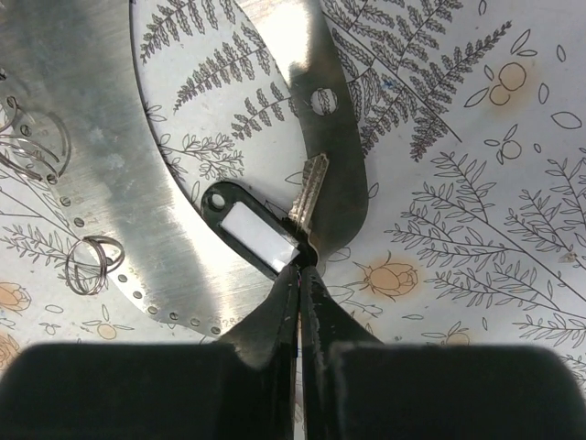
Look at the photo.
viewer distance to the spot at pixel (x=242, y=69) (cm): 13.1
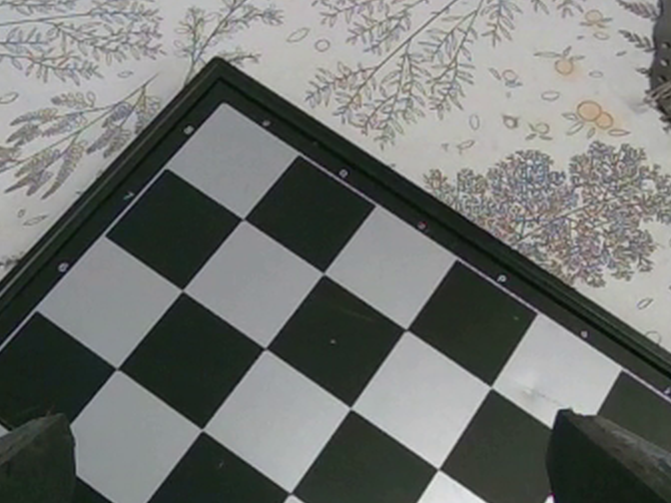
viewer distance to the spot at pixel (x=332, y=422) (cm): 28.5
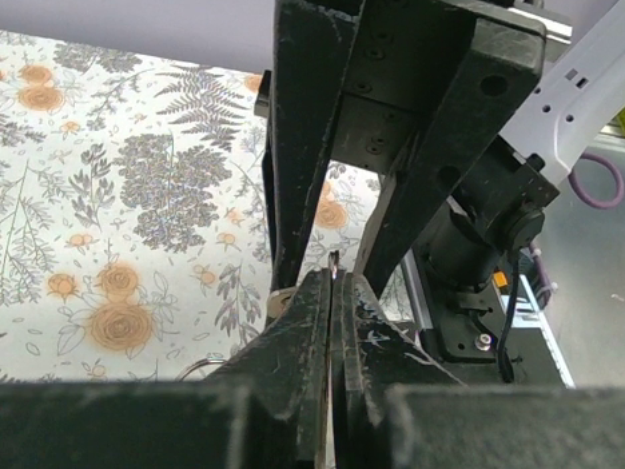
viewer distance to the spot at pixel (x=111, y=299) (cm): 43.6
